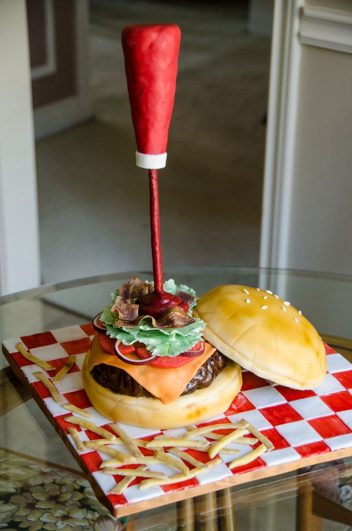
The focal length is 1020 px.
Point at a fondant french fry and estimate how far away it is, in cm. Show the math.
Position in the image: (180, 476)
Edge pixels: (140, 488), (221, 461)
Apparent size = √((221 - 140)² + (488 - 461)²) = 85 px
True size ≈ 9.7 cm
Distance = focal length × true size / apparent size = 1020 × 9.7 / 85 = 116.4 cm
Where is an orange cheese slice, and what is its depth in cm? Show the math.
Position in the image: (153, 374)
Edge pixels: (90, 362), (192, 377)
Apparent size = √((192 - 90)² + (377 - 362)²) = 103 px
True size ≈ 12.5 cm
Distance = focal length × true size / apparent size = 1020 × 12.5 / 103 = 123.8 cm
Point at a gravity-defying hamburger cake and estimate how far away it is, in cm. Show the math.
Position in the image: (168, 317)
Edge pixels: (139, 27), (203, 419)
Apparent size = √((203 - 139)² + (419 - 27)²) = 397 px
True size ≈ 48.9 cm
Distance = focal length × true size / apparent size = 1020 × 48.9 / 397 = 125.6 cm
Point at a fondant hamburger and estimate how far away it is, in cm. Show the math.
Position in the image: (157, 360)
Edge pixels: (104, 308), (214, 416)
Apparent size = √((214 - 104)² + (416 - 308)²) = 154 px
True size ≈ 18.9 cm
Distance = focal length × true size / apparent size = 1020 × 18.9 / 154 = 125.2 cm
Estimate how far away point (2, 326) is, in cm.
157.2
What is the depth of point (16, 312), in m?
1.616
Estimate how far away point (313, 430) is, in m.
1.267
